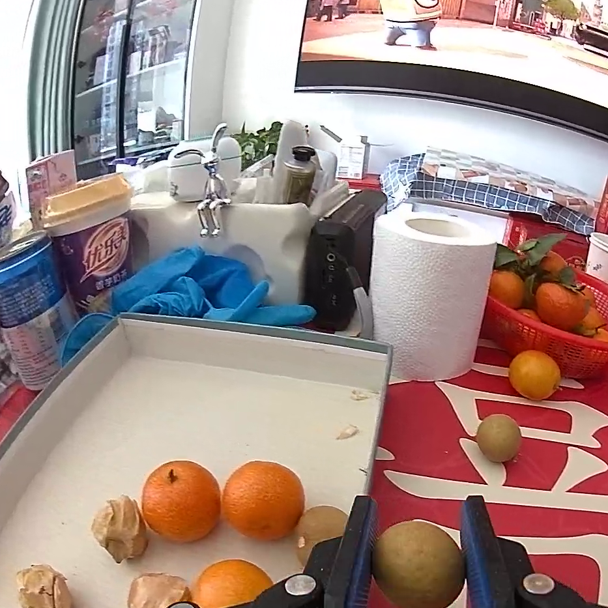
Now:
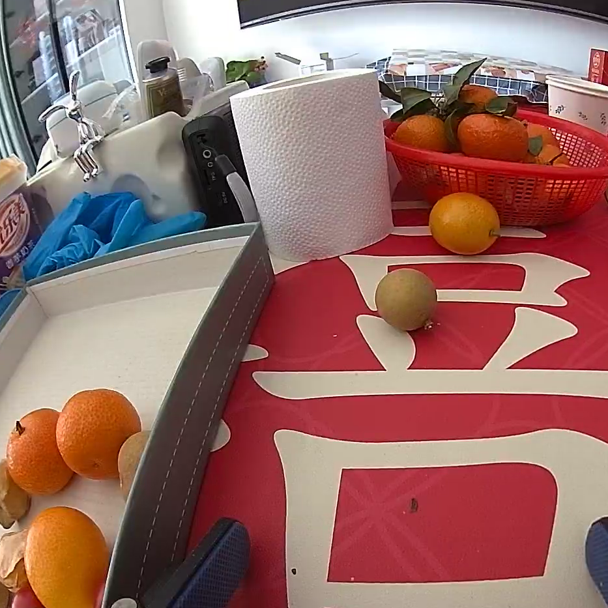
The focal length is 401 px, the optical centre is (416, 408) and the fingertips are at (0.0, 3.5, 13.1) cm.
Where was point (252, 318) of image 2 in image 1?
[379, 425]
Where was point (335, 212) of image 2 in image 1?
[444, 347]
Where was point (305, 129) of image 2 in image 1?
[445, 280]
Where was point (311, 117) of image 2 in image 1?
[452, 272]
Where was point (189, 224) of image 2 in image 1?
[304, 317]
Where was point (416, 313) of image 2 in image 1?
[512, 451]
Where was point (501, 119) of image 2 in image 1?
[571, 293]
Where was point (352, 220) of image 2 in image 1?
[454, 356]
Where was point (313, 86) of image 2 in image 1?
[461, 248]
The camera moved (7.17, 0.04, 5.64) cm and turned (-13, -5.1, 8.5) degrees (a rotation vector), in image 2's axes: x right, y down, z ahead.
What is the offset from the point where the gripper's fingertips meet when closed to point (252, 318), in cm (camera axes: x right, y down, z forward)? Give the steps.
Match in image 1: (379, 425)
Lens distortion: too large to triangulate
Depth ≈ 16.8 cm
Right of the camera ≈ -7.5 cm
Down from the camera ≈ -4.1 cm
From the fingertips = (right, down, depth) − fingertips = (-7.5, -4.1, 16.8) − (0.0, 3.5, 13.1) = (-7.5, -7.6, 3.7) cm
Between the fingers? no
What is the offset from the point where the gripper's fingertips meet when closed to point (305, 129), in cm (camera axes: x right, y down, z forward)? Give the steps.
Match in image 1: (445, 280)
Lens distortion: too large to triangulate
Depth ≈ 14.6 cm
Right of the camera ≈ -5.1 cm
Down from the camera ≈ -12.8 cm
From the fingertips = (right, down, depth) − fingertips = (-5.1, -12.8, 14.6) − (0.0, 3.5, 13.1) = (-5.1, -16.3, 1.5) cm
Between the fingers? no
